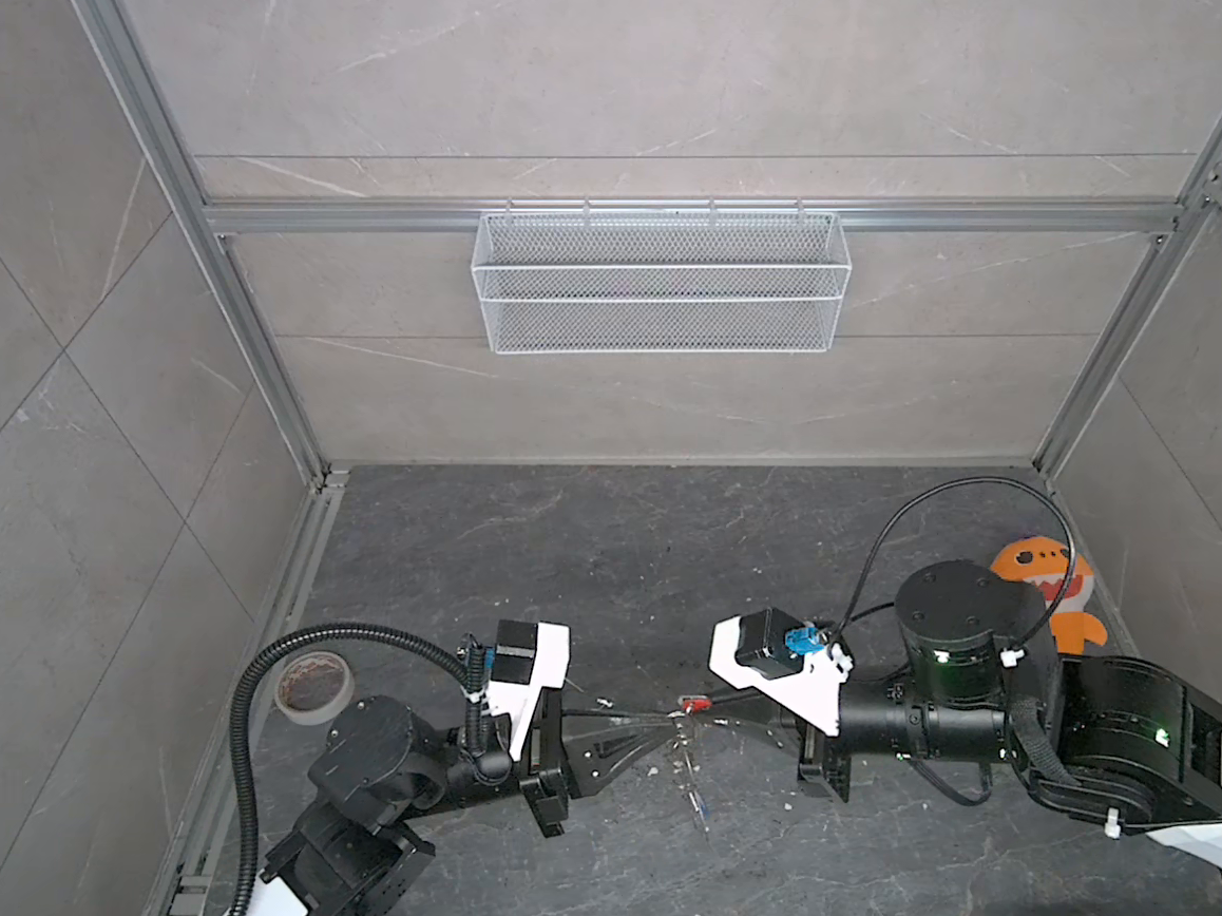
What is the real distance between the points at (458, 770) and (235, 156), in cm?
78.3
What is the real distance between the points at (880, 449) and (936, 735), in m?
0.86
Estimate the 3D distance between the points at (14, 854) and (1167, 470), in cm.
133.8
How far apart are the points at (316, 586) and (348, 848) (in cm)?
64.9
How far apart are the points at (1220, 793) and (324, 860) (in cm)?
51.8
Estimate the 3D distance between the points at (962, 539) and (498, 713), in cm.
85.7
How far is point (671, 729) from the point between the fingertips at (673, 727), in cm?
0.4
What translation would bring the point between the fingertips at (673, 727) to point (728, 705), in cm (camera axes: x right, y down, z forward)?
3.5, -2.5, -4.0
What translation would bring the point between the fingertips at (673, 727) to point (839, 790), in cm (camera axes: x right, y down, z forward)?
10.1, 2.2, -6.8
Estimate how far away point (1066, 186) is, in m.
0.91
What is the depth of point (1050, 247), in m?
0.98
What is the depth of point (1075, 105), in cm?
84.9
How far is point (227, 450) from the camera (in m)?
1.01
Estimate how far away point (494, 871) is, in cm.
84.1
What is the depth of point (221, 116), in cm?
85.0
